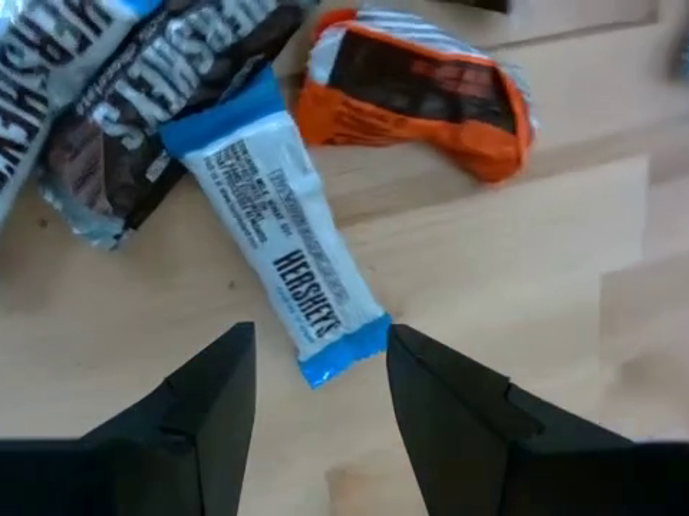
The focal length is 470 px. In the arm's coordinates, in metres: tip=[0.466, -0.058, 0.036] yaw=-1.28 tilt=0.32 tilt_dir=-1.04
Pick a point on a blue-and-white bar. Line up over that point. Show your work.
Blue-and-white bar: pixel (276, 257)
Spot straight below the gripper: (287, 304)
Gap right in the image ~ -0.003 m
Gap up in the image ~ 0.014 m
Image right, in the arm's axes = (cos(yaw), sin(yaw)) = (cos(-1.28), sin(-1.28)) = (0.287, -0.958)
Image up, in the arm's axes = (-sin(yaw), cos(yaw)) = (0.958, 0.287)
Move = gap right * image right + gap up * image up = -0.003 * (0.287, -0.958) + 0.014 * (0.958, 0.287) = (0.013, 0.007) m
Goal = tip + move = (0.466, -0.058) + (0.013, 0.007) = (0.479, -0.051) m
Distance to move = sqrt(0.013**2 + 0.007**2) = 0.015 m
Already lined up (within 0.02 m)? 0.015 < 0.02, so yes
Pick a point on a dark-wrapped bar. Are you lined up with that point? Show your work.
Dark-wrapped bar: pixel (162, 106)
Spot straight below the gripper: (287, 304)
Gap right in the image ~ -0.031 m
Gap up in the image ~ 0.053 m
Image right, in the arm's axes = (cos(yaw), sin(yaw)) = (cos(-1.28), sin(-1.28)) = (0.287, -0.958)
Image up, in the arm's axes = (-sin(yaw), cos(yaw)) = (0.958, 0.287)
Move = gap right * image right + gap up * image up = -0.031 * (0.287, -0.958) + 0.053 * (0.958, 0.287) = (0.042, 0.045) m
Goal = tip + move = (0.466, -0.058) + (0.042, 0.045) = (0.508, -0.013) m
Distance to move = sqrt(0.042**2 + 0.045**2) = 0.062 m
Lined up (within 0.02 m)? 0.062 >= 0.02, so no
